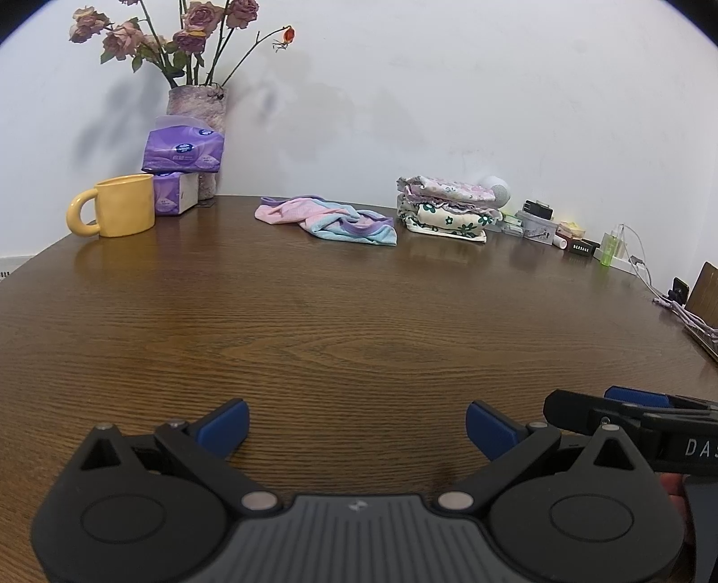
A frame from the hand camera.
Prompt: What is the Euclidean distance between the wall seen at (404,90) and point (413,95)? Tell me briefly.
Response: Roughly 2.4 centimetres in a straight line.

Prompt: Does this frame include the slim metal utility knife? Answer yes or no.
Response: No.

